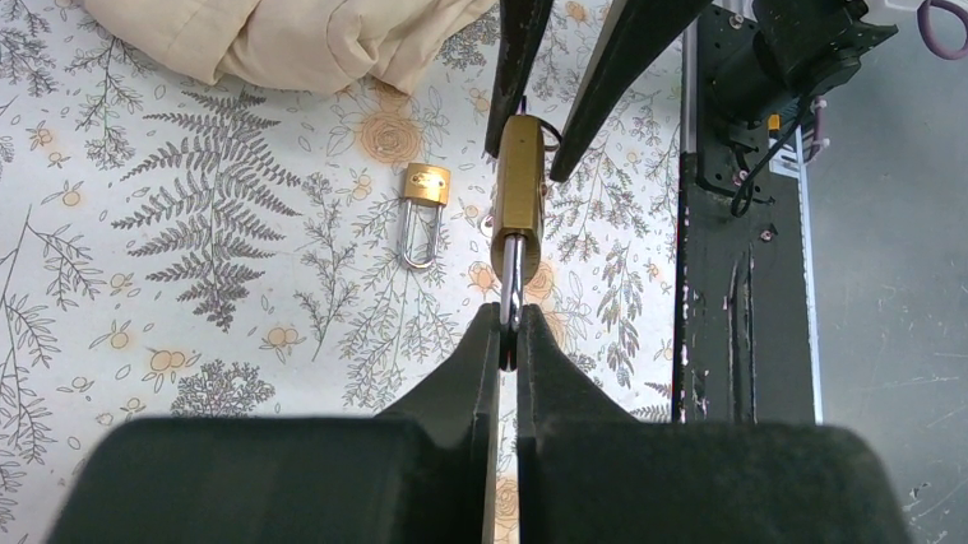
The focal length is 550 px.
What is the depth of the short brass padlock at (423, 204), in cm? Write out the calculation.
Actual size ≈ 7.1 cm
Opposite edges: (413, 268), (430, 166)
Size in the image = √((430 - 413)² + (268 - 166)²) = 103 px
Distance from the camera = focal length × actual size / size in the image = 550 × 7.1 / 103 = 37.9 cm
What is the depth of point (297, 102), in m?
0.37
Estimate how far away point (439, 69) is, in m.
0.42
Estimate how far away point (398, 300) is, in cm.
35.4
